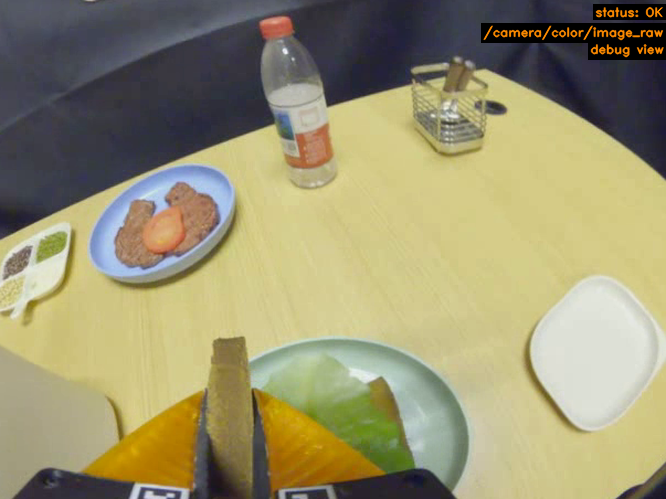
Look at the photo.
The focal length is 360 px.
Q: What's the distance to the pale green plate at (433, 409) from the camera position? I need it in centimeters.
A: 22.9 centimetres.
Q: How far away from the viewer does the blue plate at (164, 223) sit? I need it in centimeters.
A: 39.3 centimetres.
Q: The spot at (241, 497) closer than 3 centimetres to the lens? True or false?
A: False.
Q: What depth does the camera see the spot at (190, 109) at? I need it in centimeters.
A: 60.4 centimetres.
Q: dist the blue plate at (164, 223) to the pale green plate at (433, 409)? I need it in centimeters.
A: 36.7 centimetres.
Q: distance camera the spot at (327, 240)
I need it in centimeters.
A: 38.3 centimetres.
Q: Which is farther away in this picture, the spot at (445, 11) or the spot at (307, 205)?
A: The spot at (445, 11).
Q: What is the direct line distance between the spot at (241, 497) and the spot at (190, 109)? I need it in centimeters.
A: 70.5 centimetres.
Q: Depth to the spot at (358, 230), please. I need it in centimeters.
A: 38.8 centimetres.
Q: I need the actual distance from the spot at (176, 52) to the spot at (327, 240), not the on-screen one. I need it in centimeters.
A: 49.9 centimetres.
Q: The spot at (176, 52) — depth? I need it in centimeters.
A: 51.0 centimetres.
